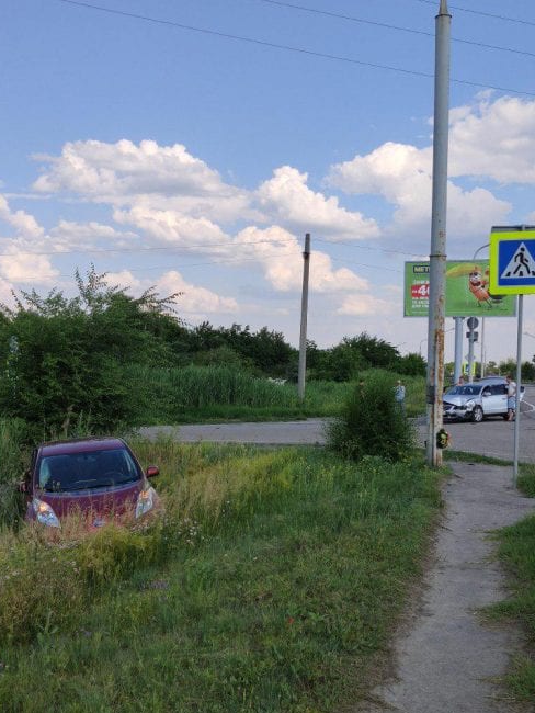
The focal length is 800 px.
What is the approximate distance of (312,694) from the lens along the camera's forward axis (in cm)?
419

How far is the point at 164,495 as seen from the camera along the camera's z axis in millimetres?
10230

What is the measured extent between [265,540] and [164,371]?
2256 cm

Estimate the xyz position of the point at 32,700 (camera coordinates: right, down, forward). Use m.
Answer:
(-1.24, 1.81, 4.16)

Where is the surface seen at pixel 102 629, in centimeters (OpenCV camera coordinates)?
(-114, 188, 546)

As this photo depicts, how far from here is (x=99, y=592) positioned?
6.67 m

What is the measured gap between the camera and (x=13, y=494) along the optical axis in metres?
10.8

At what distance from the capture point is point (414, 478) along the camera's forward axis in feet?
38.2

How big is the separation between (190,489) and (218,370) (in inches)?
1074

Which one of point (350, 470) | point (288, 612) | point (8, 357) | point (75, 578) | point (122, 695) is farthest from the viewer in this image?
point (8, 357)

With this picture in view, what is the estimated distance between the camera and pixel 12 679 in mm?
4568

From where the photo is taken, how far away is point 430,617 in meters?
5.81

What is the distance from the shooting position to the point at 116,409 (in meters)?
16.2

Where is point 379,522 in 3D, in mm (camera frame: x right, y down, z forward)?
(1163, 1720, 8203)

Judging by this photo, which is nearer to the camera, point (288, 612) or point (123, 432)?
point (288, 612)

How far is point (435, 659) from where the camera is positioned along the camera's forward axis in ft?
16.2

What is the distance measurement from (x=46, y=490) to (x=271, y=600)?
4.92 meters

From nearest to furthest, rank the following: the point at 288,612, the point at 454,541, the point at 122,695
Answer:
the point at 122,695, the point at 288,612, the point at 454,541

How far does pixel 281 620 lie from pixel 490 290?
297 inches

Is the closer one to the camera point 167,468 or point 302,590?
point 302,590

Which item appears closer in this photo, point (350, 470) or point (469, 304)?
point (350, 470)

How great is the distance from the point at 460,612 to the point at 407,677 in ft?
4.65

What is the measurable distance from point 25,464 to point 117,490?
402 centimetres
